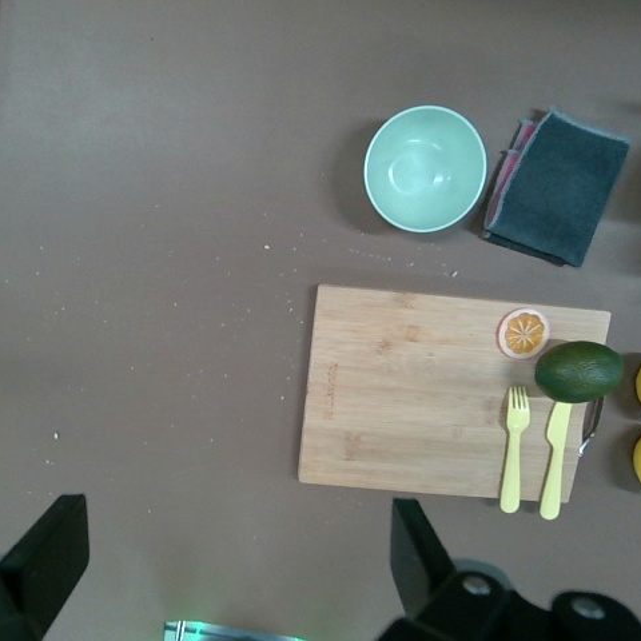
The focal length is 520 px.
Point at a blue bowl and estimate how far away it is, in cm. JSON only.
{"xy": [425, 163], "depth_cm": 53.7}
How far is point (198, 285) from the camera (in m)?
0.583
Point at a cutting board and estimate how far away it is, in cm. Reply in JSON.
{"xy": [410, 374], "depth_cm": 58.5}
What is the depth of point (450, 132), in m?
0.509
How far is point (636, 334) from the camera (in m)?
0.585
